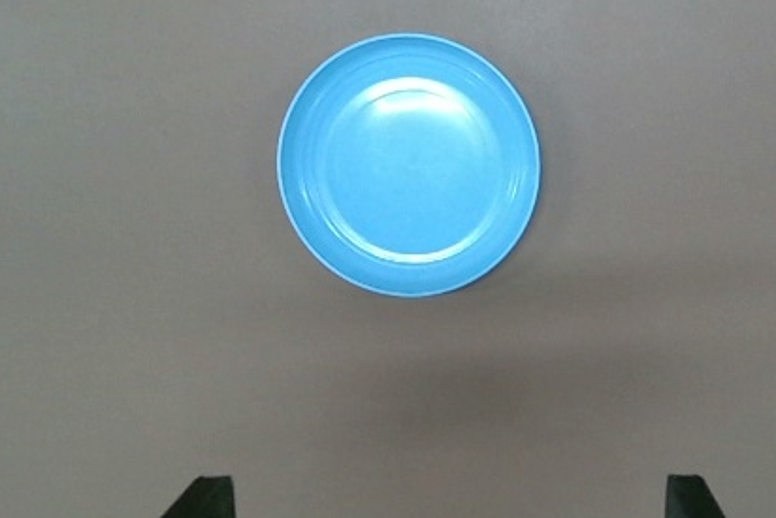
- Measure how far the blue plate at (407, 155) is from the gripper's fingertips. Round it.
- around 42 centimeters
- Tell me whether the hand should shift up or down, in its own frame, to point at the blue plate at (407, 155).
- up
